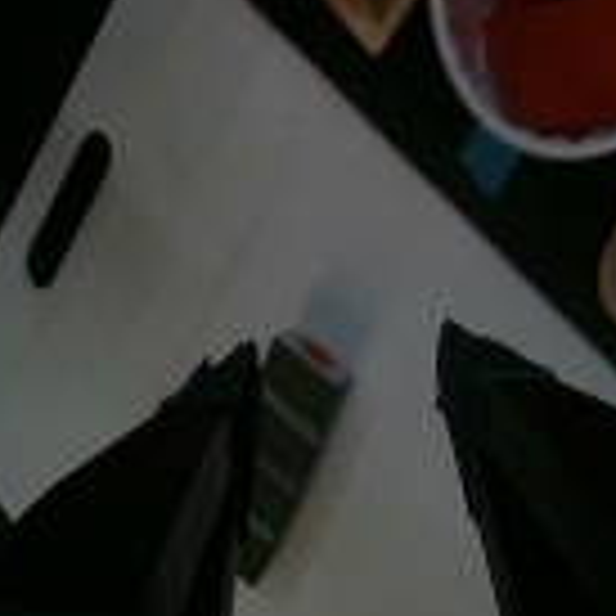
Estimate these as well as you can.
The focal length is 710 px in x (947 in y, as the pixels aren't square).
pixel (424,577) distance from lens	36.3 cm
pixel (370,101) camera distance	37.2 cm
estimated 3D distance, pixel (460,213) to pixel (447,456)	9.3 cm
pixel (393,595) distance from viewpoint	36.7 cm
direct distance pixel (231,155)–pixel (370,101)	8.0 cm
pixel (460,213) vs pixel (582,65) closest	pixel (582,65)
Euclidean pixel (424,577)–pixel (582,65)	20.2 cm
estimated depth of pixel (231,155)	38.8 cm
